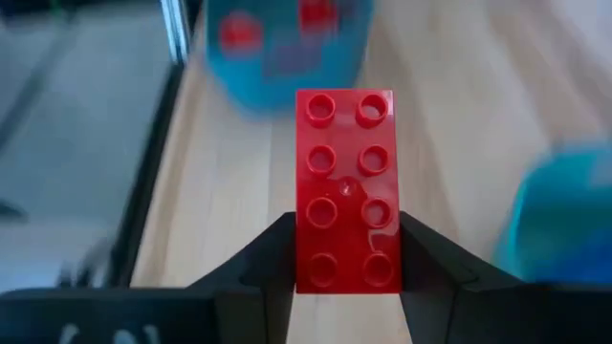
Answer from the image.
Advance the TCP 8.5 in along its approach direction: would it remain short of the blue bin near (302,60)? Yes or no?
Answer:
No
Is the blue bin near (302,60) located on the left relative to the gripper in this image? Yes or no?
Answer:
Yes
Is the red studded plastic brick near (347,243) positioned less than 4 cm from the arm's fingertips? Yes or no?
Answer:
Yes
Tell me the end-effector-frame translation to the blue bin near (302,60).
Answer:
Left 0.7 in / up 2.1 in / forward 6.1 in
